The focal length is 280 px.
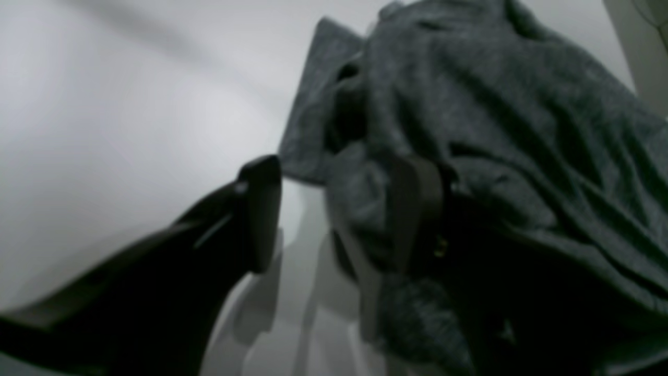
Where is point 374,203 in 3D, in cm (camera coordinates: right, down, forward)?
(1.5, 0.5, 11.8)

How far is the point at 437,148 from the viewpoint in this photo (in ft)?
0.400

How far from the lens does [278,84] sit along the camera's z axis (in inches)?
6.42

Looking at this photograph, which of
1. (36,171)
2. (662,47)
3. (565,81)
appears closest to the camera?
(36,171)

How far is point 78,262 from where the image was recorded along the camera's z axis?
0.390 ft

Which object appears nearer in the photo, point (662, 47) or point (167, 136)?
point (167, 136)

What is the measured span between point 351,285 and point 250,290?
0.050m

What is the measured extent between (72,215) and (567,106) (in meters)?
0.258

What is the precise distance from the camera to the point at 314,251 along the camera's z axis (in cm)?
14.6

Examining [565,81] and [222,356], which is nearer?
[222,356]

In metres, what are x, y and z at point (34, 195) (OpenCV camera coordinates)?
(-0.133, 0.002, 0.121)

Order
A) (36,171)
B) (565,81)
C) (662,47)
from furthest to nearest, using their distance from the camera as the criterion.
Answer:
(662,47) → (565,81) → (36,171)

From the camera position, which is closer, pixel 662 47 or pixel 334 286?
pixel 334 286

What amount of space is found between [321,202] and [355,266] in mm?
38

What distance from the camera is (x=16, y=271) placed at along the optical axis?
0.369 ft

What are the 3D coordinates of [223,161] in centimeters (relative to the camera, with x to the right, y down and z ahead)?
(-6.0, -1.5, 14.5)

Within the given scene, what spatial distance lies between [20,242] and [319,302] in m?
0.130

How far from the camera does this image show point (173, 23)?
157mm

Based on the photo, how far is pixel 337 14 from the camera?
187mm

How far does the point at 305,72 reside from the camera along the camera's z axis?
169 millimetres

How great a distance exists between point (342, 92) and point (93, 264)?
13.6cm

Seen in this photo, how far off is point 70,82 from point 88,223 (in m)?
0.072

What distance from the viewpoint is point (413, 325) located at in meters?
0.124
